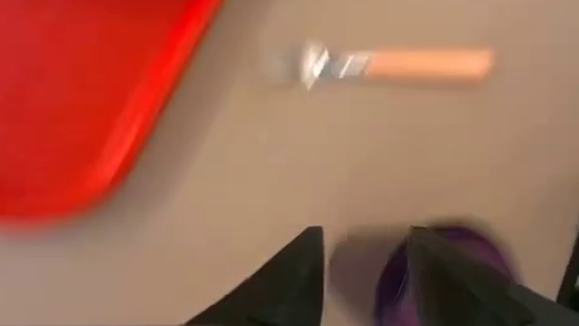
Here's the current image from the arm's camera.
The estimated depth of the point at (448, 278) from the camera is 7.5 cm.
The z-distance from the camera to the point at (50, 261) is 27.2 cm.
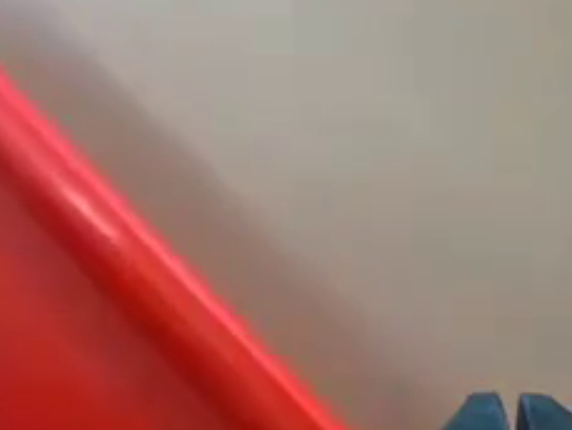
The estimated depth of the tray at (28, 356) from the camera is 15.9 cm.
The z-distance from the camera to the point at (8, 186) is 16.2 cm.
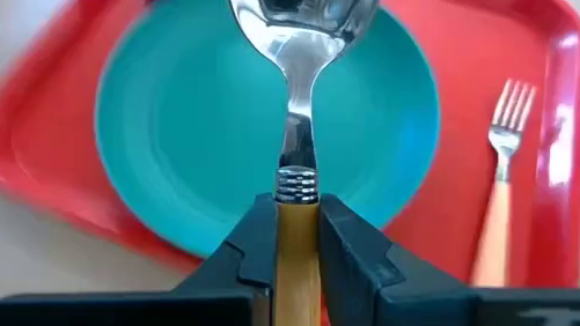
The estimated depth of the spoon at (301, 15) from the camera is 10.9 cm.
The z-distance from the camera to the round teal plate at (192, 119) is 28.7 cm.
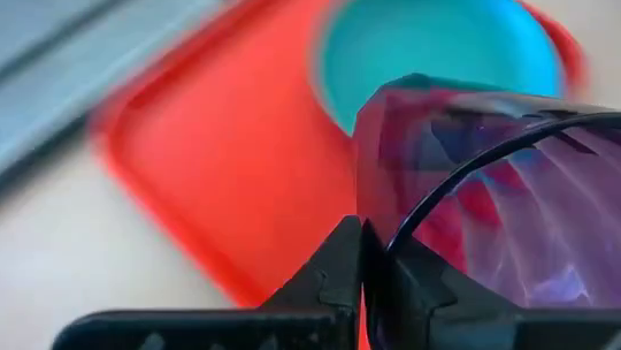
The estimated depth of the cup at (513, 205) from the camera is 12.3 cm.
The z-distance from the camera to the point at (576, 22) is 44.7 cm.
